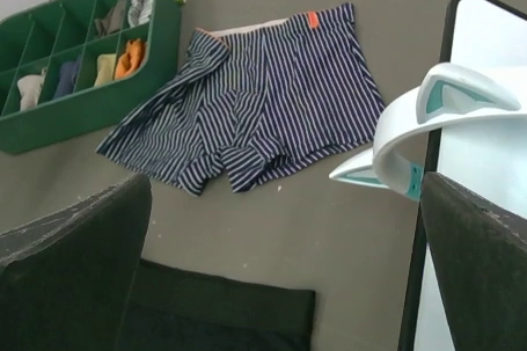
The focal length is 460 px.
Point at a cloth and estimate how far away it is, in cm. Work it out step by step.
Position in the image: (266, 100)
Opposite edges: (99, 150), (364, 64)
Apparent span = √((364 − 99)² + (150 − 64)²) = 279 px
Actual span ≈ 36.2 cm
Distance from the camera = focal length × actual span ÷ apparent span = 460 × 36.2 ÷ 279 = 59.7 cm
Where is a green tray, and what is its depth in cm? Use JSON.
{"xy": [50, 35], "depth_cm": 77.5}
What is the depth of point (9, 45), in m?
0.753
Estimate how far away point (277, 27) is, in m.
0.641
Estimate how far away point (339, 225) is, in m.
0.456
